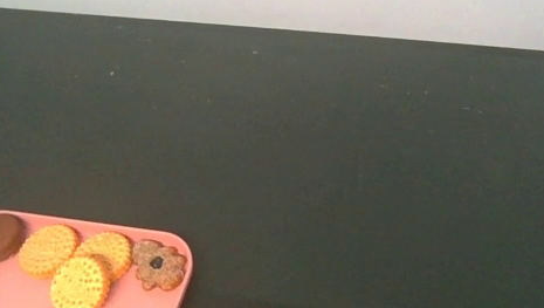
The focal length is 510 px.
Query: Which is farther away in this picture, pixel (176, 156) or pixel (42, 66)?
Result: pixel (42, 66)
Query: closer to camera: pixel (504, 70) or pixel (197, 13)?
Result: pixel (504, 70)
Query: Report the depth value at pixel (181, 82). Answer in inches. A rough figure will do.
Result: 23 in
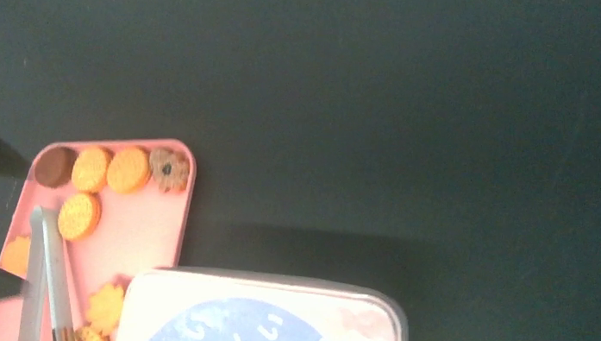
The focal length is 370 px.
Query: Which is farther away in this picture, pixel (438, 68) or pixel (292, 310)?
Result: pixel (438, 68)
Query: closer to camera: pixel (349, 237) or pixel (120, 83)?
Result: pixel (349, 237)
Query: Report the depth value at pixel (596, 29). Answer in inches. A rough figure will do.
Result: 11 in
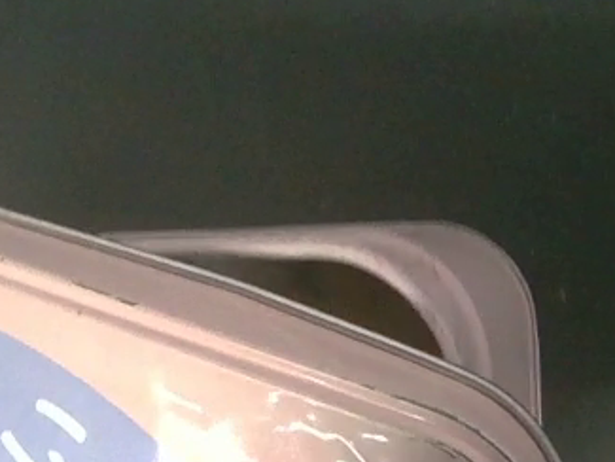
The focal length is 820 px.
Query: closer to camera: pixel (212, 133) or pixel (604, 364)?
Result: pixel (604, 364)
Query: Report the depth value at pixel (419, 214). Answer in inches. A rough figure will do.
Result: 6 in
